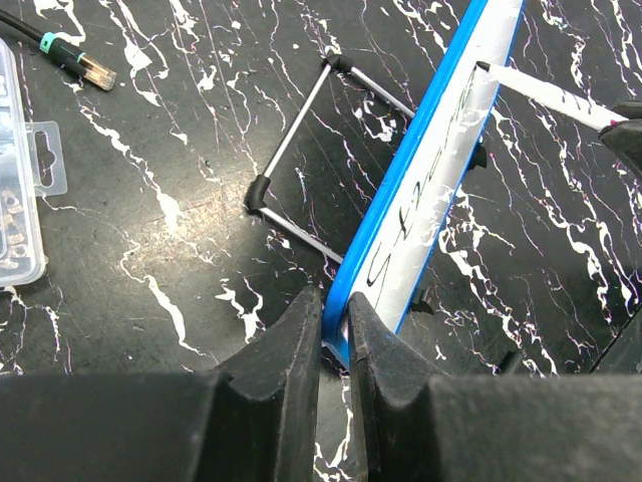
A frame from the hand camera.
> The spot at column 67, row 79 is how far from the camera in cm? Return JSON.
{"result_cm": 28.6}
> Estimate the distance that separates the spot at column 67, row 79 and the spot at column 595, row 282. In cm, please. Return JSON.
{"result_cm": 51.5}
> Note to self: check how much farther the spot at column 595, row 282 is from the camera than the spot at column 378, row 126. In cm, please. Return JSON.
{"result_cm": 8.1}
> Is distance camera to the spot at column 625, row 40 smaller than 110 cm? Return JSON.
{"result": true}
> Give the depth of the spot at column 549, row 213 relative to the camera. In cm, please. Return JSON.
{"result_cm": 44.1}
> Can you tell how far the spot at column 270, row 106 is from the camera in cm? Return JSON.
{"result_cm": 33.8}
